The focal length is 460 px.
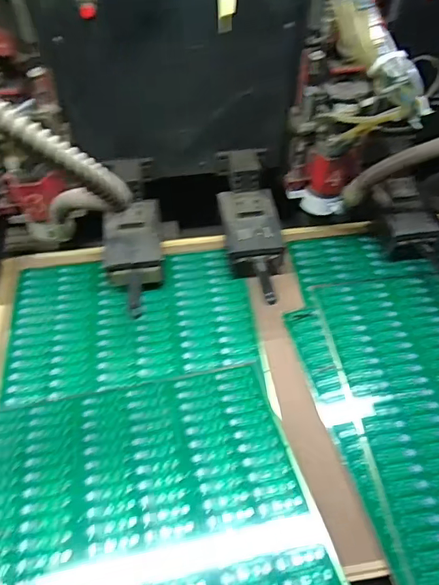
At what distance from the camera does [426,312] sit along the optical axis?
2.767 feet

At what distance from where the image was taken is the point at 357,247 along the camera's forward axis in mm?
935

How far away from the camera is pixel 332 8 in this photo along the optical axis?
1.874 feet

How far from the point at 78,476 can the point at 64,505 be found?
0.134 ft

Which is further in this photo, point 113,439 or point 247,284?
point 247,284

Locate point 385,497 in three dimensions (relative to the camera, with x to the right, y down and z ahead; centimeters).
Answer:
(23.3, 28.8, 63.8)

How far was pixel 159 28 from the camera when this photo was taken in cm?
71.3

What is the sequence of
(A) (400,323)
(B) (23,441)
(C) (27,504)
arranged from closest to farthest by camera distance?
(C) (27,504) → (B) (23,441) → (A) (400,323)

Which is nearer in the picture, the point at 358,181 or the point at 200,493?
the point at 200,493

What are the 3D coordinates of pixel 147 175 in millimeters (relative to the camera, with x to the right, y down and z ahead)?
(-140, -226, 882)

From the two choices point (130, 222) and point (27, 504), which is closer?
point (27, 504)

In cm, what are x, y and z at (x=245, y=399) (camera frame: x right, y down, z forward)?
(4.1, 16.9, 71.7)

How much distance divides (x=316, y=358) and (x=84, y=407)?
1.260 feet

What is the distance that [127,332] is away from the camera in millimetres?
815

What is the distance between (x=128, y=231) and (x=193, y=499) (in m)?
0.477

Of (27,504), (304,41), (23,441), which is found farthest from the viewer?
(304,41)

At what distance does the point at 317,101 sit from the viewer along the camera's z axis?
2.497 ft

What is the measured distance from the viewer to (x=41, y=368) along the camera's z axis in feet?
2.533

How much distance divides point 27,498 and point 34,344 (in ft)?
0.941

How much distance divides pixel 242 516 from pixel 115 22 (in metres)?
0.730

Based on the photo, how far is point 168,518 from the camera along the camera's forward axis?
571 mm

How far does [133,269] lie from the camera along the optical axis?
82.2 centimetres

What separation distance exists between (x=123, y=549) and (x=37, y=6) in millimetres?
749
